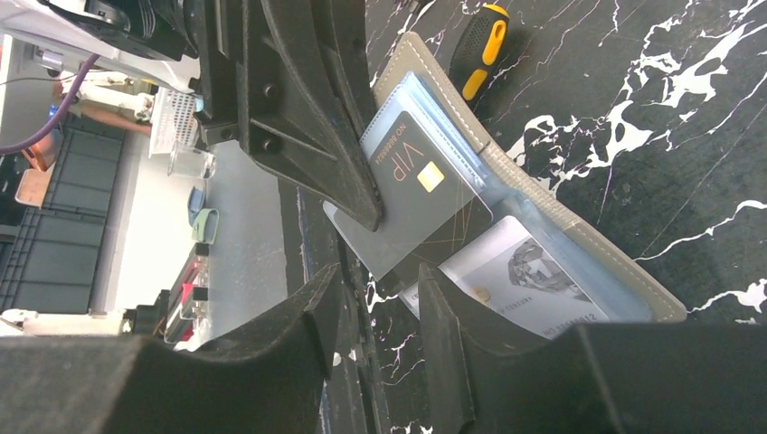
sideways offset of the black card at (438, 216) from fingertips (millimeters; positive means left) = -24
jaw tips to the black card at (438, 216) forward along the gripper's axis (millimeters) = 21
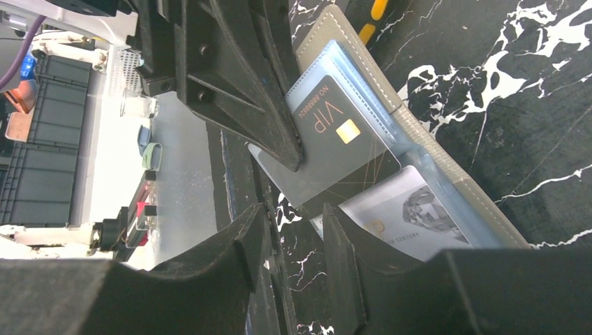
sideways offset of the black card at (350, 162) from fingertips (millimeters; use signs: + is left) = -29
jaw tips to the black card at (350, 162) forward along the gripper's axis (millimeters) = 18
